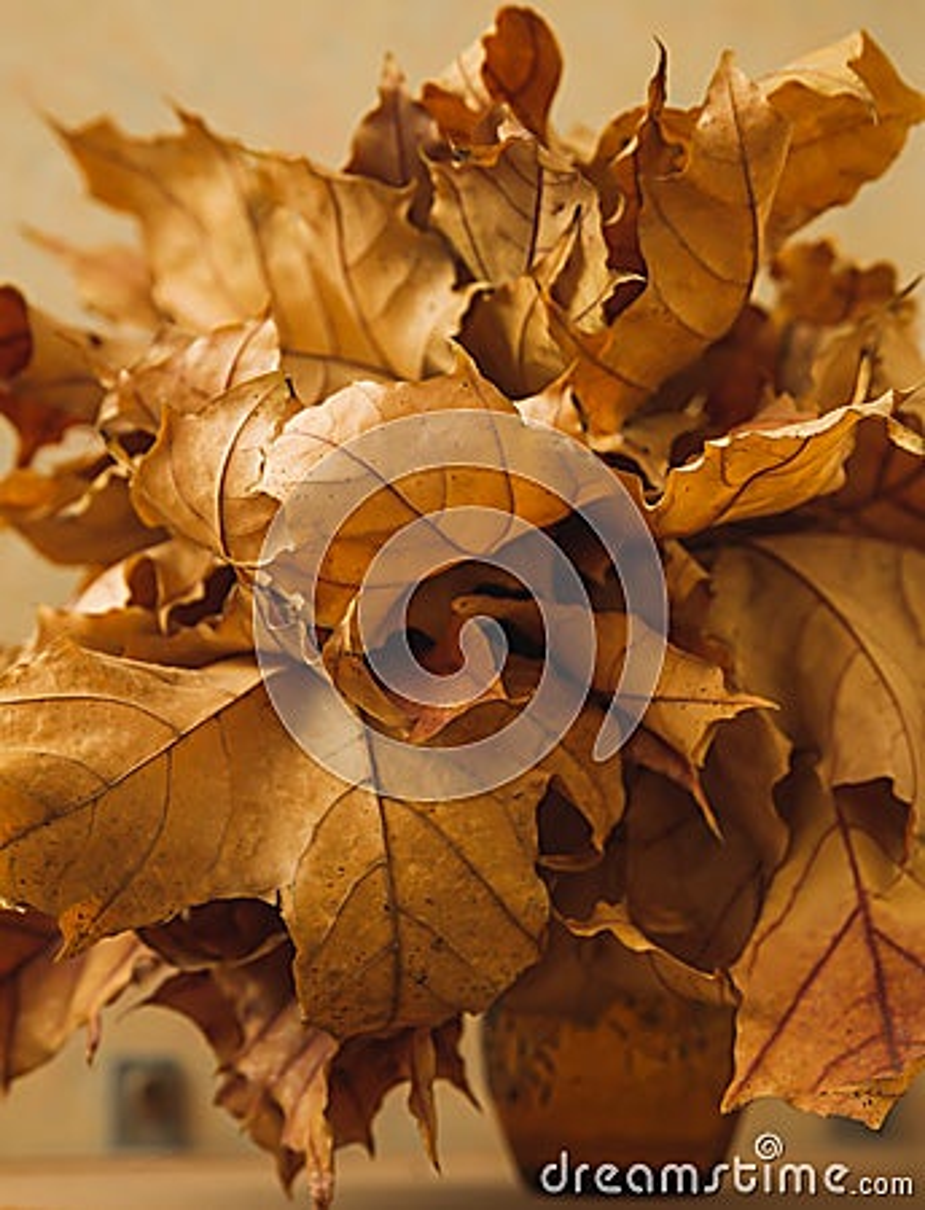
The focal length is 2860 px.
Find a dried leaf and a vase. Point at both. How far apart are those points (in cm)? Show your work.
Dried leaf: pixel (280, 251), depth ≈ 105.7 cm
Vase: pixel (614, 1093), depth ≈ 109.7 cm
Difference in the image plane ≈ 34.1 cm
Depth difference = 109.7 - 105.7 = 4.0 cm
Distance = sqrt(difference in the image plane^2 + depth difference^2) = sqrt(34.1^2 + 4.0^2) = 34.3 cm
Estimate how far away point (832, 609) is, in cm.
98.9
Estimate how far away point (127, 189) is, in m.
1.098
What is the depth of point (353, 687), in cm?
90.0
